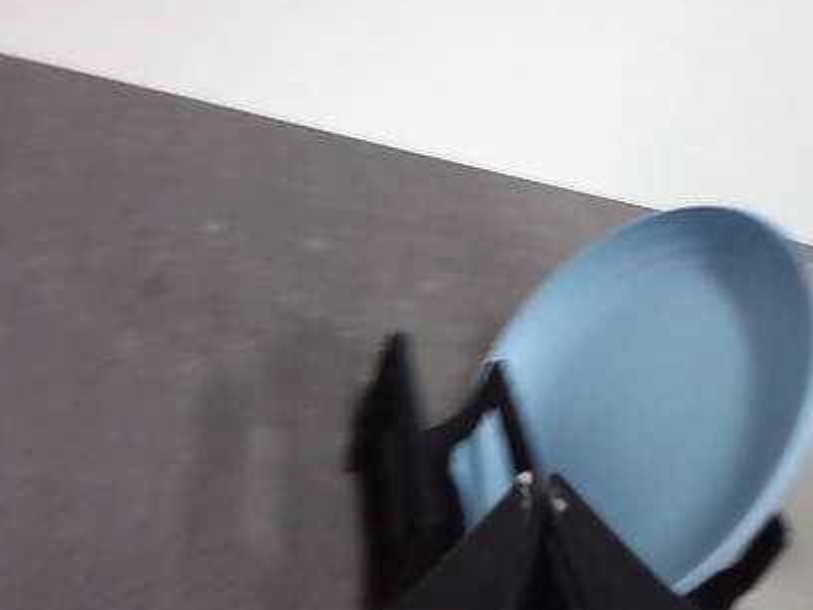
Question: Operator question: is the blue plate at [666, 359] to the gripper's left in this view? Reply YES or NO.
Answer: NO

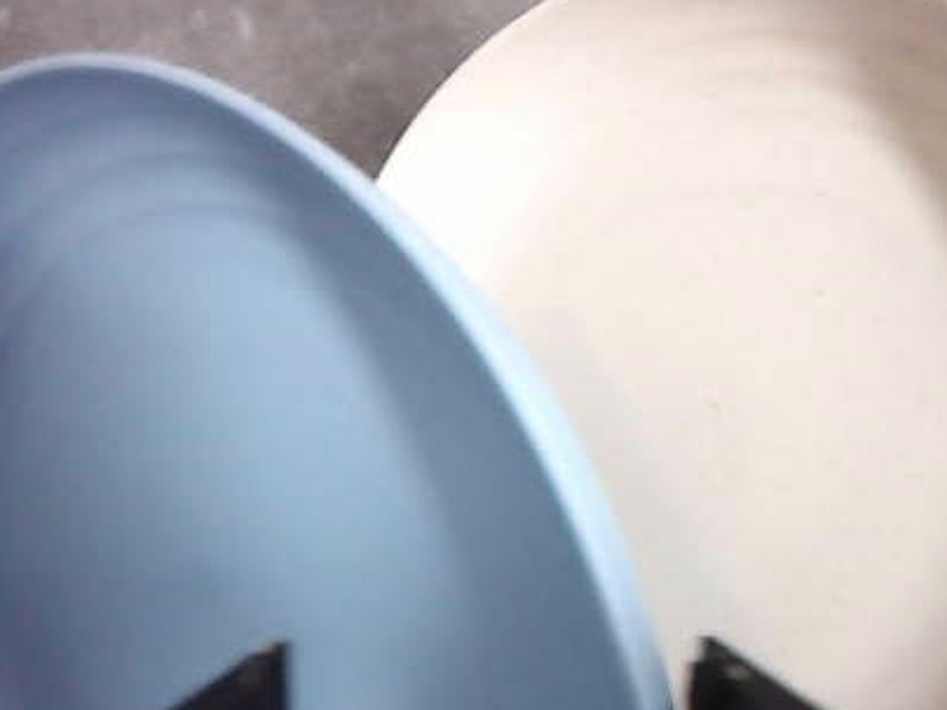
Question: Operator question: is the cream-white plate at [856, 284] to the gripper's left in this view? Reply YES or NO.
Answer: NO

